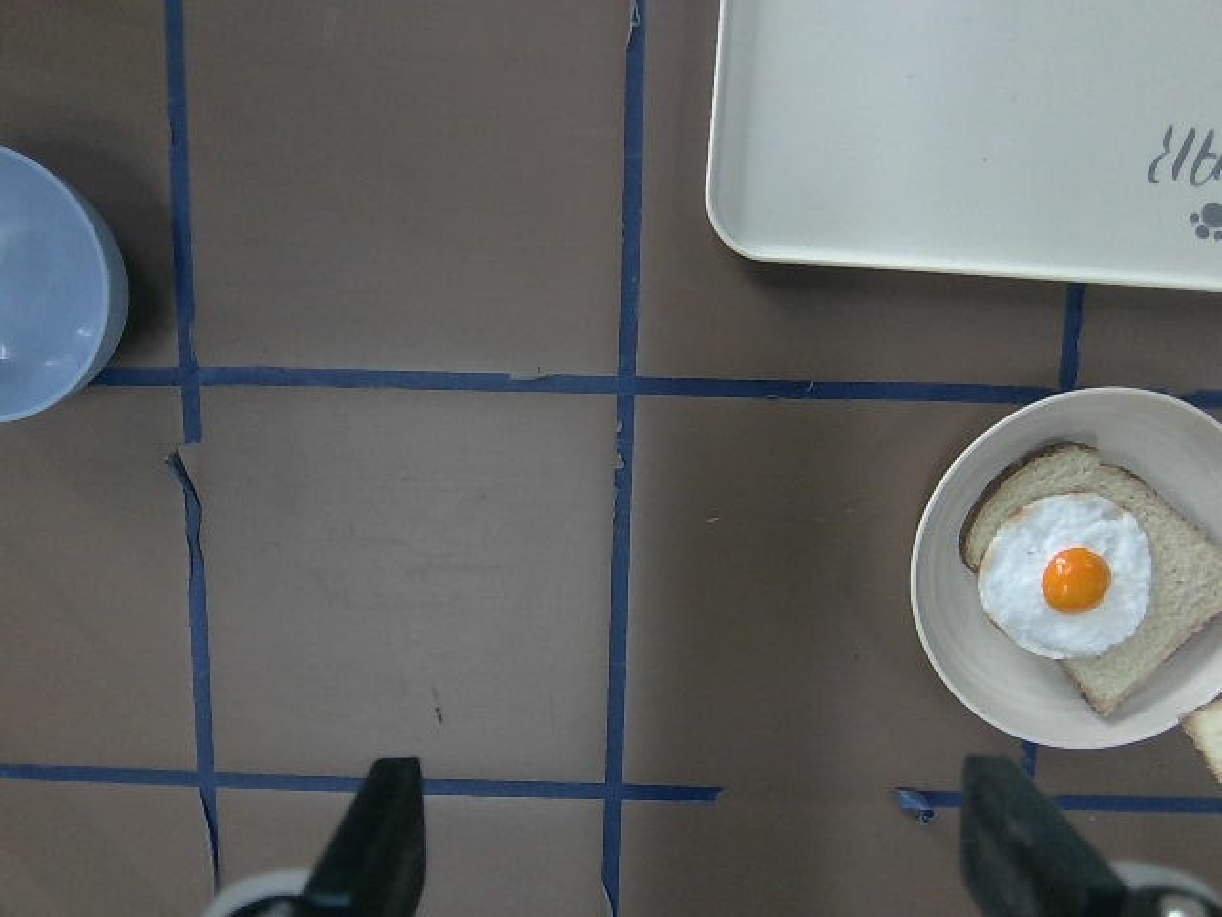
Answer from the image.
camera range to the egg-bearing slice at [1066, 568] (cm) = 46.5
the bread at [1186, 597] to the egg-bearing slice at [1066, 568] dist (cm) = 7.5
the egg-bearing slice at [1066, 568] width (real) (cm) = 9.2
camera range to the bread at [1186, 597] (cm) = 47.7
